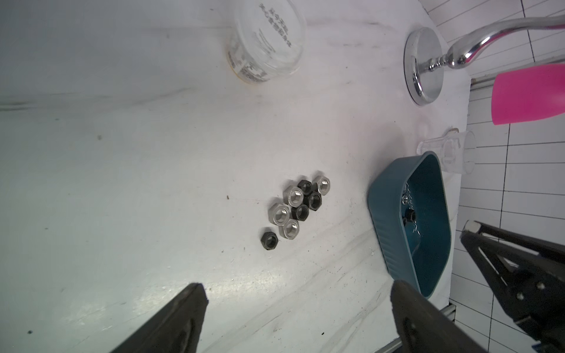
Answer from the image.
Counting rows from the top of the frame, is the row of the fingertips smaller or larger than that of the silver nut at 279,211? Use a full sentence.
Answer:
The row number is larger for the fingertips.
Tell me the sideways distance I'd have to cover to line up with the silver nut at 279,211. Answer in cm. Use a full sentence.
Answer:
To line the gripper up with the silver nut at 279,211, it needs to move 1.5 centimetres to the left.
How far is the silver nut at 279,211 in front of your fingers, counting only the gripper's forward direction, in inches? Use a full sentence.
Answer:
The approach-axis offset between the TCP and the silver nut at 279,211 is 5.6 inches.
